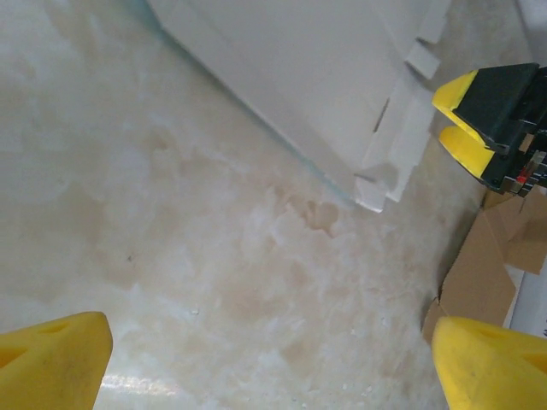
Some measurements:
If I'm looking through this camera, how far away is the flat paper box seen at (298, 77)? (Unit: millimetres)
Approximately 249 mm.

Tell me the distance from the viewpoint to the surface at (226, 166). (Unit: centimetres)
Approximately 22.0 cm.

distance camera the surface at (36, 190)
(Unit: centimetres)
Approximately 15.8 cm.

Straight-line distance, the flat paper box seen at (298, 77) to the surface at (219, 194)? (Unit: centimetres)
Approximately 10.8 cm.

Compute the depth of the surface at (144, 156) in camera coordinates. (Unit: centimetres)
Approximately 18.7 cm.

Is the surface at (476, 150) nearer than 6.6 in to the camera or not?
No.

